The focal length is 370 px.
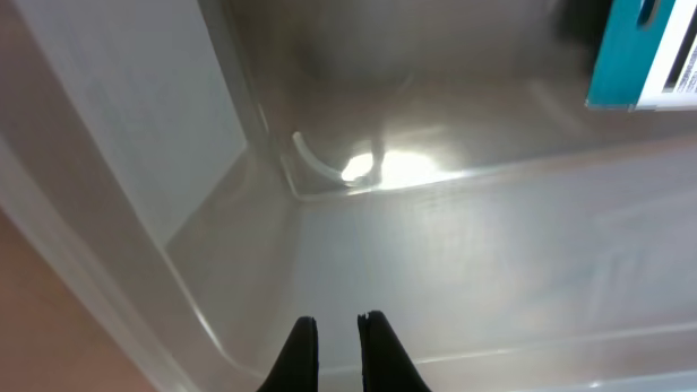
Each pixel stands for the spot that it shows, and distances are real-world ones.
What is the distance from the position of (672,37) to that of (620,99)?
2.0 centimetres

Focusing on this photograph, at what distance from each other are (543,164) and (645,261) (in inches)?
3.64

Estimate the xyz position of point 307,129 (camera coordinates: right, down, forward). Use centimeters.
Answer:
(-1.7, -2.8, 15.7)

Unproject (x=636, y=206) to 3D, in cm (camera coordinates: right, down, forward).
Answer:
(14.3, 0.5, 17.8)

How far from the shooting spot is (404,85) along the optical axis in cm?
14.8

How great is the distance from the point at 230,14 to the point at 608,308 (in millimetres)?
249

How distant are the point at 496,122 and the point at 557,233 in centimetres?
7.3

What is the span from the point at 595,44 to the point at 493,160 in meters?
0.058

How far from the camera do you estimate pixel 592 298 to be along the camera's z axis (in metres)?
0.207

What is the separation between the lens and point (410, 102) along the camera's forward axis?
15.2cm

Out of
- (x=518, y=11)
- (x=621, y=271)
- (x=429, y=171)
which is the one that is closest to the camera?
(x=518, y=11)

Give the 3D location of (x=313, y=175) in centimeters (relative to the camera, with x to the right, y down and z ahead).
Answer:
(-1.5, -0.9, 16.5)

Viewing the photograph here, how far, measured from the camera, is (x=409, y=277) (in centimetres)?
19.7

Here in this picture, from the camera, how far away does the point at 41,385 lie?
23.9 centimetres

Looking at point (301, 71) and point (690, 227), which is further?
point (690, 227)

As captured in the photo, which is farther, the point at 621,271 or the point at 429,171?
the point at 621,271

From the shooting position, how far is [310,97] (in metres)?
0.150

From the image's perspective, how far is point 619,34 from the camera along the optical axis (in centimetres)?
10.6

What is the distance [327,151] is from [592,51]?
11.3cm

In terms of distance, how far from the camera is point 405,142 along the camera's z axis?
0.526 feet

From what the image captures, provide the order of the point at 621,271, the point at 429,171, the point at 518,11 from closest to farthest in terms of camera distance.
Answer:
the point at 518,11, the point at 429,171, the point at 621,271

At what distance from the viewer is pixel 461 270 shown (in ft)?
0.642

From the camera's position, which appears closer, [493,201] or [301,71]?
[301,71]
